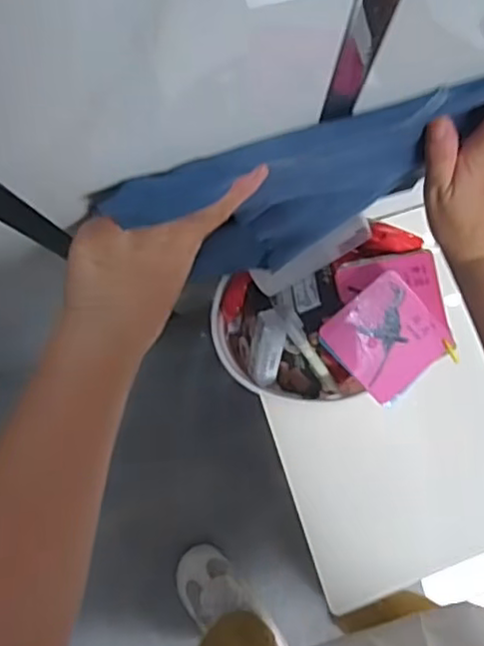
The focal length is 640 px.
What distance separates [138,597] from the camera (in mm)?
1169

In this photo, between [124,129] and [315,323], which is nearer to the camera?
[124,129]

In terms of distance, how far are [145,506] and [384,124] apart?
3.228 ft

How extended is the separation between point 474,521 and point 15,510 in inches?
20.69

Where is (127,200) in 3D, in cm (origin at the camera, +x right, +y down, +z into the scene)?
(-6.2, -6.7, 35.5)

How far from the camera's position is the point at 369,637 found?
2.351ft

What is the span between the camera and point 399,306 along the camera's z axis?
56.6cm

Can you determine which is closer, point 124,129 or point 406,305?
point 124,129

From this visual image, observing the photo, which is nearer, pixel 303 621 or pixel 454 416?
pixel 454 416

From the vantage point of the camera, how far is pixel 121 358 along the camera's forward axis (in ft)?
1.275

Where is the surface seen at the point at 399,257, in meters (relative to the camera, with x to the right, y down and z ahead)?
(0.148, -0.062, 0.589)

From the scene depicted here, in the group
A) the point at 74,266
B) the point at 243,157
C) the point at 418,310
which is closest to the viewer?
the point at 243,157

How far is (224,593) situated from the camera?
42.64 inches

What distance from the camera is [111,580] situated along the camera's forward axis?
1.166 meters

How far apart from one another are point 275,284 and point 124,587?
77.6 cm

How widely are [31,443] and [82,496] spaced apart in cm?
3.7

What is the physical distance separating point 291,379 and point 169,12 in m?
0.431

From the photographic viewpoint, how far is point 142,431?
1214mm

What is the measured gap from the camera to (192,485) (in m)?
1.216

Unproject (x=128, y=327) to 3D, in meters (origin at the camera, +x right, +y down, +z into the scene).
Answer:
(-0.067, 0.002, 0.396)

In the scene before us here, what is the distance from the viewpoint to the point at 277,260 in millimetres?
524

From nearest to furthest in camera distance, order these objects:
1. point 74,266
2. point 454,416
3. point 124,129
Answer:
point 124,129, point 74,266, point 454,416

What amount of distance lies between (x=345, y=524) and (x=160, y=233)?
0.455 m
